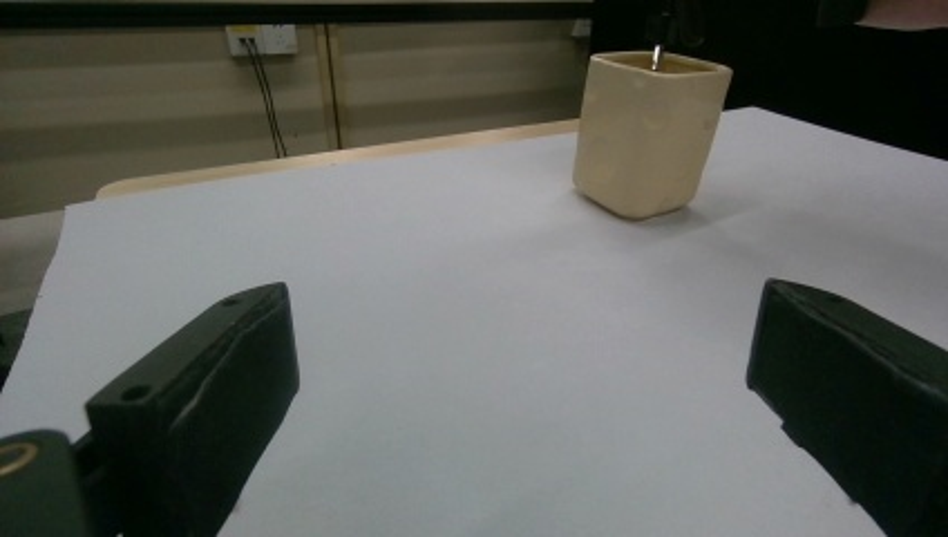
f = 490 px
[INFO] estimated width of the cream square cup: 96 millimeters
